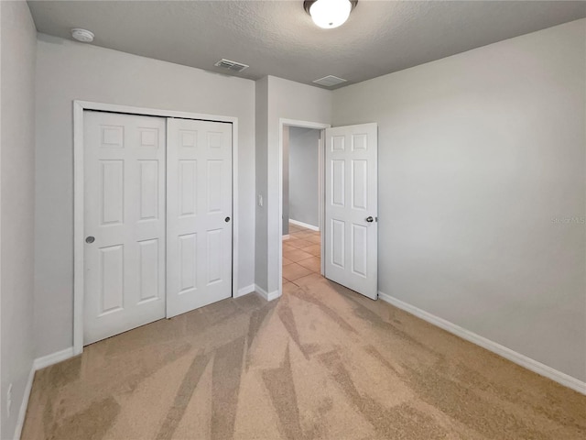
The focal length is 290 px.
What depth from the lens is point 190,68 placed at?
9.06 feet

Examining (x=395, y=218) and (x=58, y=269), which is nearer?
(x=58, y=269)

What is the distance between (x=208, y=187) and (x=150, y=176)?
0.55 meters

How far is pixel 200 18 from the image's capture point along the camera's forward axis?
1912 mm

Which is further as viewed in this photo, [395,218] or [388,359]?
[395,218]

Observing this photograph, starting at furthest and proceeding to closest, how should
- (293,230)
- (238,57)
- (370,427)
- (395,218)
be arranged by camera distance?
(293,230), (395,218), (238,57), (370,427)

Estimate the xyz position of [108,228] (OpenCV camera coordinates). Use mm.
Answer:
(-1551, 73, 2477)

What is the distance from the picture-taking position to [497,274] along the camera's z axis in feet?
7.79

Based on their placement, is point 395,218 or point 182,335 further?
point 395,218

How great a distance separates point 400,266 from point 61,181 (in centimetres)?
311

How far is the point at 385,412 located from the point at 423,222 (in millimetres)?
1720

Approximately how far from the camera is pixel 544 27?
6.53 feet

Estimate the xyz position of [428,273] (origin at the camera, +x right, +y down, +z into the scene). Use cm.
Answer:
(132, 52, 286)

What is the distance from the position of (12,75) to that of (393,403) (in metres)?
2.80

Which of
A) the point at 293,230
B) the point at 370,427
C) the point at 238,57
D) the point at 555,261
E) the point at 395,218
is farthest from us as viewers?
the point at 293,230

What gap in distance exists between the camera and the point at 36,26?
6.50ft

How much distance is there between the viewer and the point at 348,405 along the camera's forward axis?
72.6 inches

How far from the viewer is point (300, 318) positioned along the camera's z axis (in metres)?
2.91

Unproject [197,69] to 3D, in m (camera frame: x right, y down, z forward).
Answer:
(-0.91, -1.43, 2.80)

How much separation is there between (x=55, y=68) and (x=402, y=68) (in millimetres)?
2880

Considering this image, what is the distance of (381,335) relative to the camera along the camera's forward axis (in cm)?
262

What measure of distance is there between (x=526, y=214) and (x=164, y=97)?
3109 mm

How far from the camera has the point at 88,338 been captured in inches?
95.8
